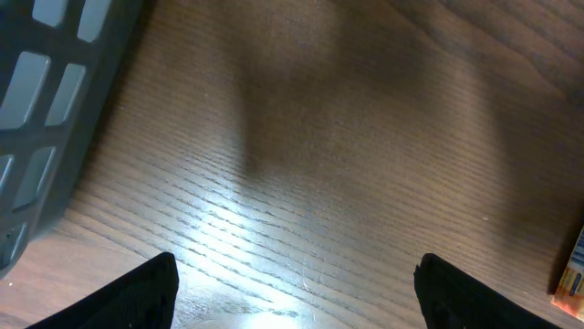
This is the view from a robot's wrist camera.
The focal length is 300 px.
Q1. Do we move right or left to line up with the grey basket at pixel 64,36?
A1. left

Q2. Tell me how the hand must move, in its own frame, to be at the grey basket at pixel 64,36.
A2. left 8.7 centimeters, up 6.7 centimeters, forward 5.2 centimeters

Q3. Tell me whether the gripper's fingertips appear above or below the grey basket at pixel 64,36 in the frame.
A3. below

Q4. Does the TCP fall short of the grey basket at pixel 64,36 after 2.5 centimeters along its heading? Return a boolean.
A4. true

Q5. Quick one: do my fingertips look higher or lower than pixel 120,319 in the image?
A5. higher

